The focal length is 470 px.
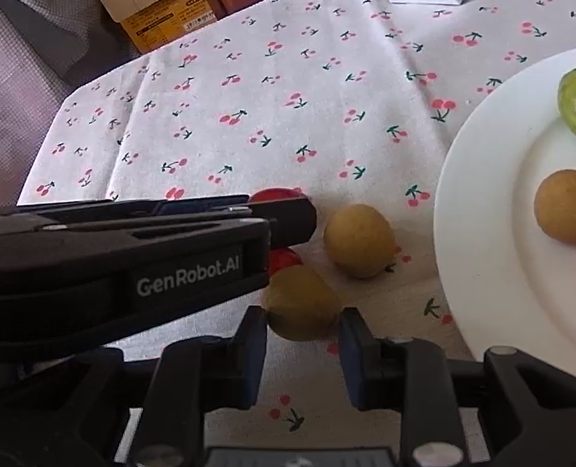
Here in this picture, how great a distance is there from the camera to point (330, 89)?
26.9cm

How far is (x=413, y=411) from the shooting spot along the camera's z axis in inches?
2.76

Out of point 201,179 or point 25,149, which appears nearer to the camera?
point 201,179

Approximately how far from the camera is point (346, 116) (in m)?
0.252

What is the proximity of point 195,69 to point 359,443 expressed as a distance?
293 mm

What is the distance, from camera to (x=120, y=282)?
0.305 feet

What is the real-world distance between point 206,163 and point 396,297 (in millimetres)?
143

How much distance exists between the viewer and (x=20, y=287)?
78mm

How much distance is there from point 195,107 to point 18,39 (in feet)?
0.923

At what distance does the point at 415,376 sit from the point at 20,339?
2.94 inches

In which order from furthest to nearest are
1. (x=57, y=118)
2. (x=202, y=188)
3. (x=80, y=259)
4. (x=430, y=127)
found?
1. (x=57, y=118)
2. (x=202, y=188)
3. (x=430, y=127)
4. (x=80, y=259)

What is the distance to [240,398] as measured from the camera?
96mm

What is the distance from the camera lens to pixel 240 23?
365mm

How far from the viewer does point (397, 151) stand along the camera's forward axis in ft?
0.722

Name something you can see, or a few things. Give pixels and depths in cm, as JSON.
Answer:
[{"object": "brown fruit", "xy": [302, 303], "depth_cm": 14.1}]

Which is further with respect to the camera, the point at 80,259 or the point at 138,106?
the point at 138,106

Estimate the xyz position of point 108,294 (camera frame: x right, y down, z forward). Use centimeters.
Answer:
(-3.6, 1.3, 9.1)

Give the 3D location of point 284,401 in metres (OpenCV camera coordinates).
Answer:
(-0.001, 0.062, 0.168)
